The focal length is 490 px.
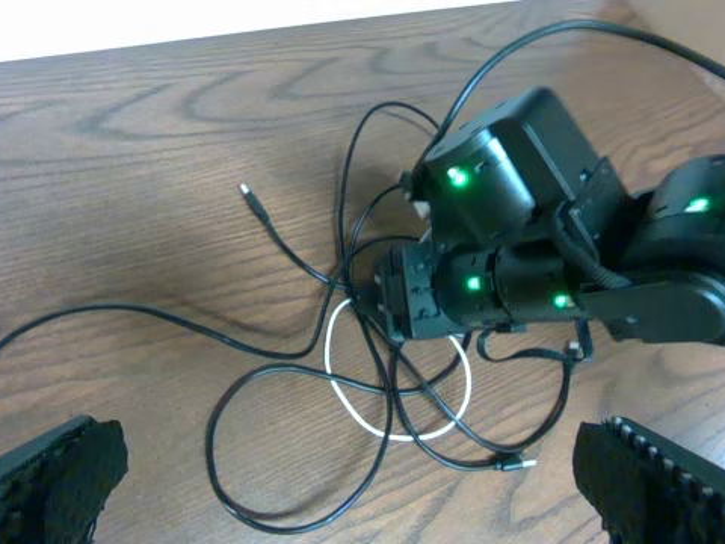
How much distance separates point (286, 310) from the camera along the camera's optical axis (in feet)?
1.390

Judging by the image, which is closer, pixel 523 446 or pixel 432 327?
pixel 432 327

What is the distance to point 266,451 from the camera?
36.6 cm

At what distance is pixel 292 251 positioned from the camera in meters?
0.448

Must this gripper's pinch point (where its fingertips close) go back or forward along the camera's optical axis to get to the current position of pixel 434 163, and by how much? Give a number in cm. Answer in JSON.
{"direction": "forward", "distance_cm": 15.0}

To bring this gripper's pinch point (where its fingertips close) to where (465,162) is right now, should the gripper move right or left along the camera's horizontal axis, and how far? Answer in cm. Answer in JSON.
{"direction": "right", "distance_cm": 5.2}

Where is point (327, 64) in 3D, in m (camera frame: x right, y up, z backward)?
(-0.043, 0.250, -0.588)

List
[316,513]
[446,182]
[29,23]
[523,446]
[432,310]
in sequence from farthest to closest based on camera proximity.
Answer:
[29,23] → [523,446] → [316,513] → [432,310] → [446,182]

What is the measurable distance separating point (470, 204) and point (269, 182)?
0.285m

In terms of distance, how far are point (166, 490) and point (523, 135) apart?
0.320 metres

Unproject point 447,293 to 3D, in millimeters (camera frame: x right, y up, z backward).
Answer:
(55, -14, -321)

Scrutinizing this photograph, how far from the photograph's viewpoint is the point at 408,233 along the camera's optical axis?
1.633ft

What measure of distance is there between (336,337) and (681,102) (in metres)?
0.696

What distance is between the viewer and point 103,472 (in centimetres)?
9.1

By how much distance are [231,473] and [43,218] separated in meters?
0.264

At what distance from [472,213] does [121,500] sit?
0.296 metres

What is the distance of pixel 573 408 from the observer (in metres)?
0.451

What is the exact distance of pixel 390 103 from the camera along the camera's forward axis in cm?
58.2

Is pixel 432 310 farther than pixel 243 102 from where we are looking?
No

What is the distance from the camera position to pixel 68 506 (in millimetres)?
81

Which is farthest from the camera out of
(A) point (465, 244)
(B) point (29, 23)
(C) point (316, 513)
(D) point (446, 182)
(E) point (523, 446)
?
(B) point (29, 23)

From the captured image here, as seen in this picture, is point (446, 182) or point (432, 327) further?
point (432, 327)

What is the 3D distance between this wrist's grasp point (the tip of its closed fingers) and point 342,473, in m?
0.302

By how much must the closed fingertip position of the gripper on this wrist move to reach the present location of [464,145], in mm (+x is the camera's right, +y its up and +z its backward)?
(51, 94, -138)

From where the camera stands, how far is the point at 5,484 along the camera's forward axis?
6.5 cm

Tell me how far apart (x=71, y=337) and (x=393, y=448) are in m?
0.263

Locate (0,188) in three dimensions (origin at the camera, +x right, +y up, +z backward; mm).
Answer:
(-308, 71, -408)
